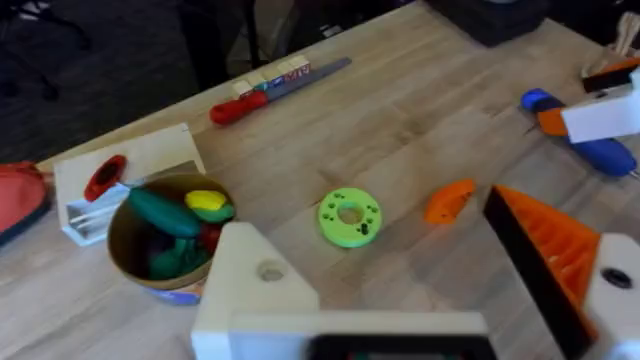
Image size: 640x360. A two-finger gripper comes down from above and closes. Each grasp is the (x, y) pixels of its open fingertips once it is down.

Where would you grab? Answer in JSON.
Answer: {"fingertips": [[431, 183], [477, 211]]}

